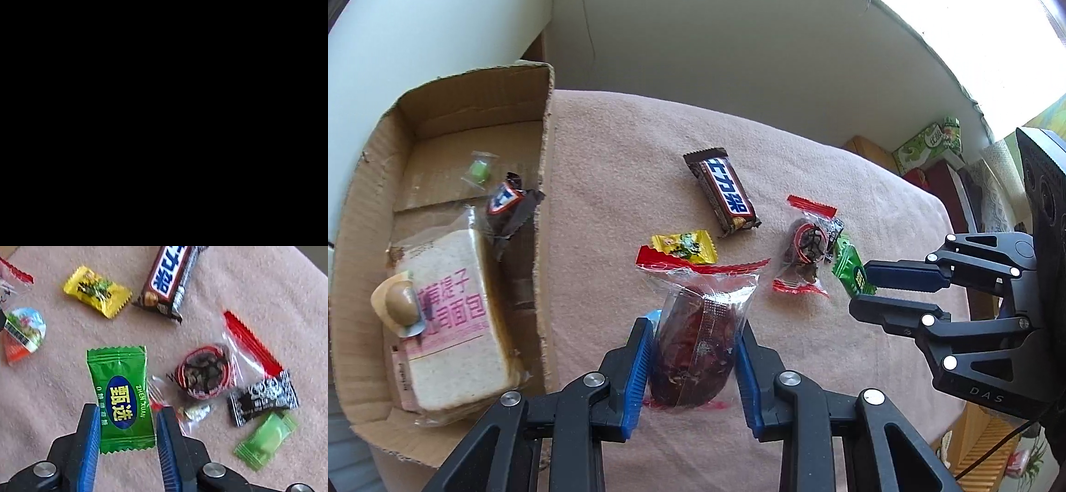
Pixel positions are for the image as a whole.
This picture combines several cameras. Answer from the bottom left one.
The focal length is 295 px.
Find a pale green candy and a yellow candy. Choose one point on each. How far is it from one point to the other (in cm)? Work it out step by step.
Pale green candy: pixel (265, 439), depth ~ 17.4 cm
Yellow candy: pixel (97, 290), depth ~ 21.8 cm
Difference across the image ~ 15.6 cm
Depth difference = 21.8 - 17.4 = 4.4 cm
Total distance = sqrt(difference across the image**2 + depth difference**2) = sqrt(15.6**2 + 4.4**2) = 16.2 cm
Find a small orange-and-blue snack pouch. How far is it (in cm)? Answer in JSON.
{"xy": [23, 332], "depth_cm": 20.7}
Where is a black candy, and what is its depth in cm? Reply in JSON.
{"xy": [263, 398], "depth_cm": 17.8}
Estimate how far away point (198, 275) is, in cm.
22.0
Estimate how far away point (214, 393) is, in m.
0.169
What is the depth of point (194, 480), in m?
0.074
